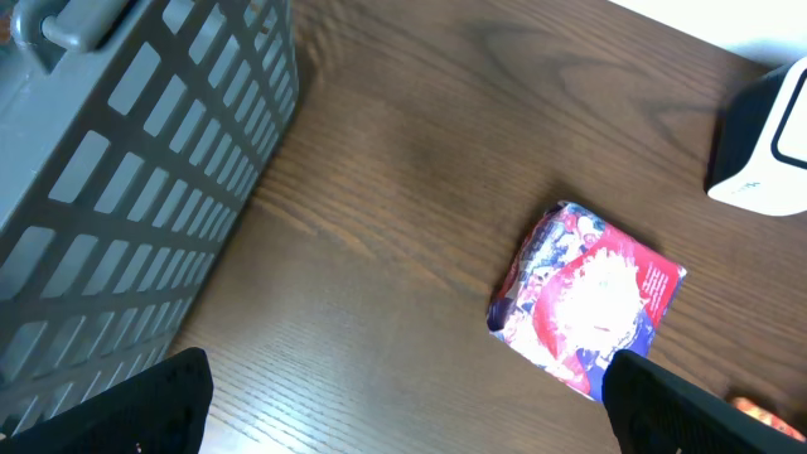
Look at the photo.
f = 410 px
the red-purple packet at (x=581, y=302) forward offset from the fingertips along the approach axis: 8 in.
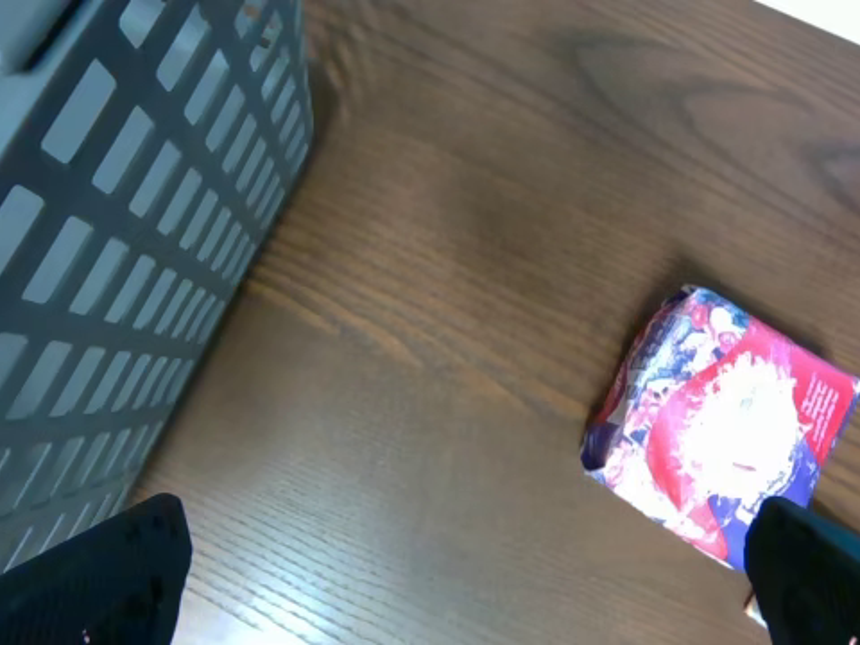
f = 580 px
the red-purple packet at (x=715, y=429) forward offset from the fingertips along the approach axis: 8 in.
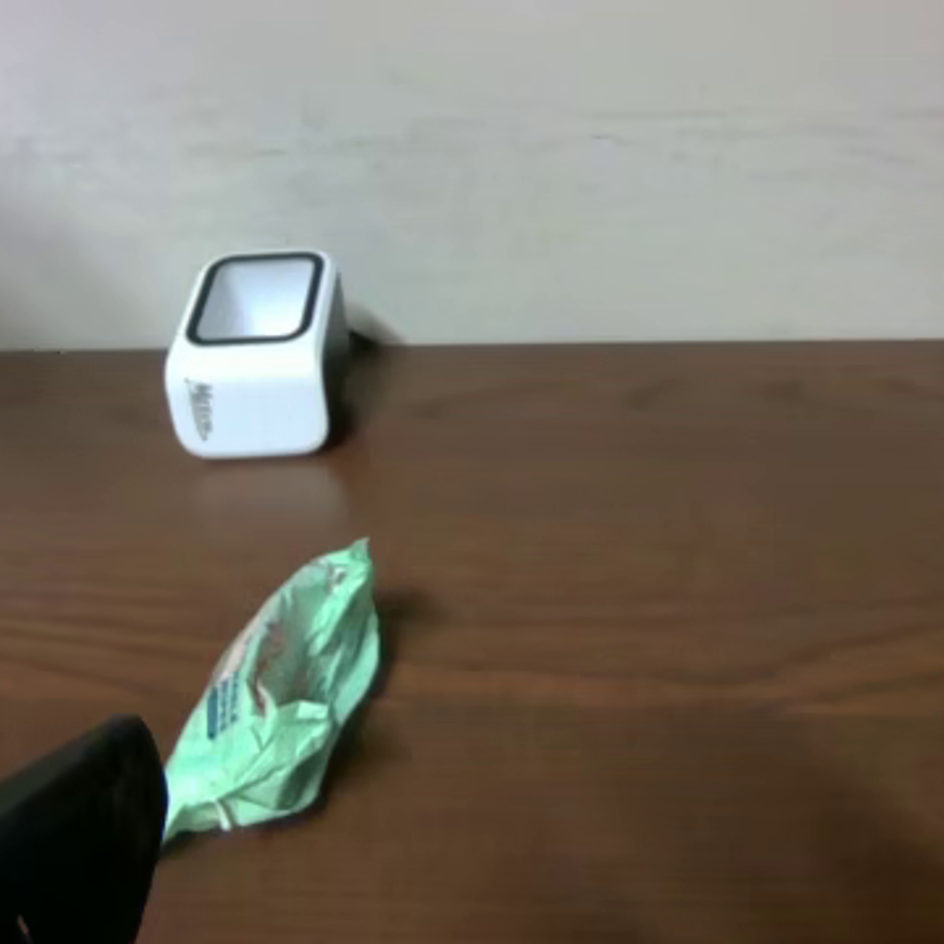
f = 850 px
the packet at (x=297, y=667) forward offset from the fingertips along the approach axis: 6 in.
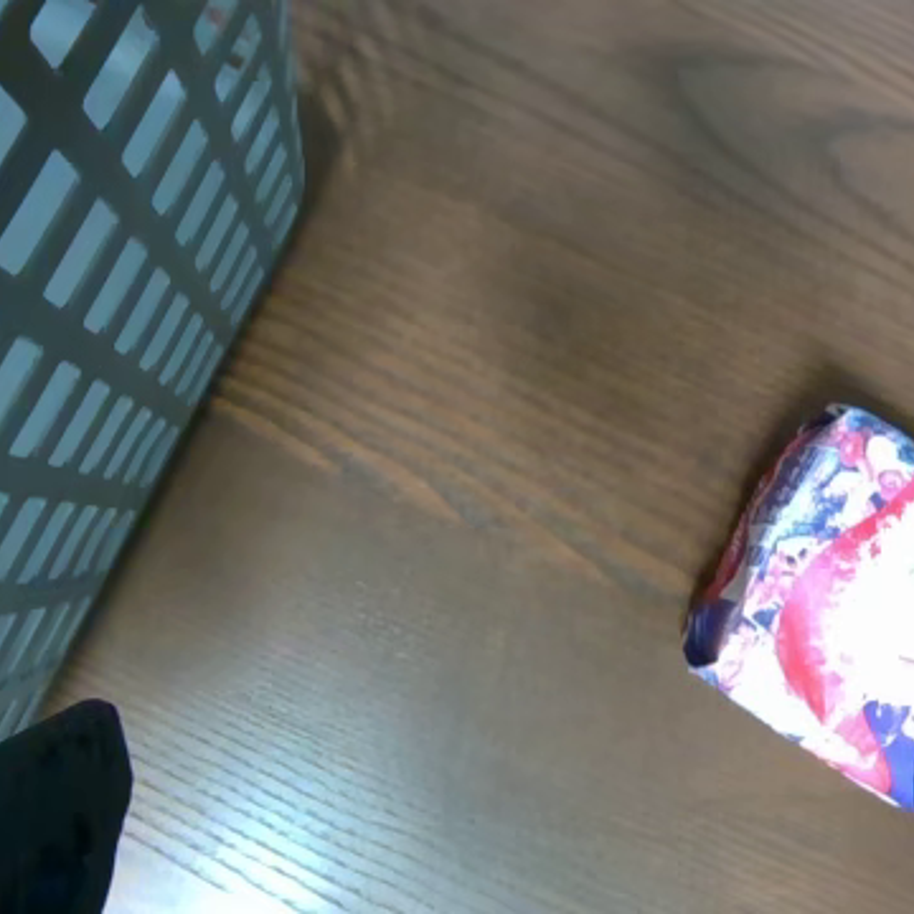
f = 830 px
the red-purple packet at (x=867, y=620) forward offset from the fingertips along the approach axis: 7 in.
